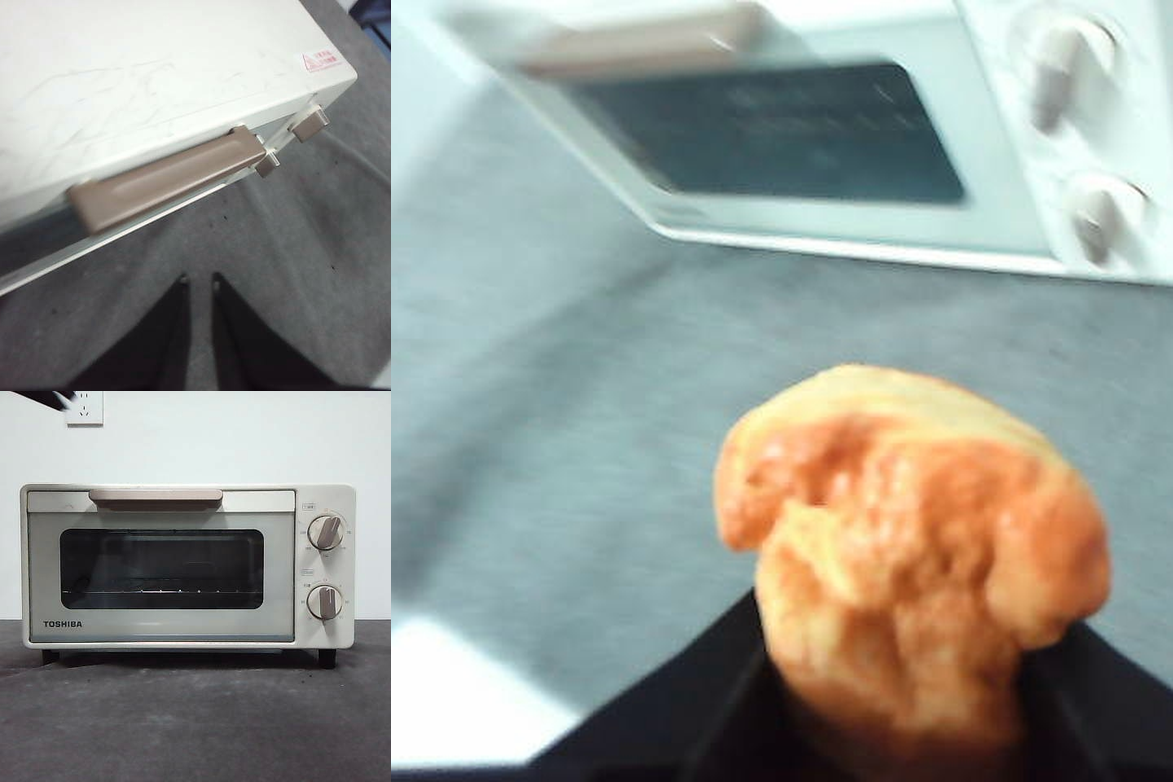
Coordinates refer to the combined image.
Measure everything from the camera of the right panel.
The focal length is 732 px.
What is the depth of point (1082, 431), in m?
0.351
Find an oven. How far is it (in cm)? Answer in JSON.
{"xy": [848, 147], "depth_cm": 35.6}
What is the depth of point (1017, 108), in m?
0.279
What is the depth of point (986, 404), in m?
0.103
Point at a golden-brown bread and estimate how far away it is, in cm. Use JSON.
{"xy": [913, 538], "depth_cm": 7.8}
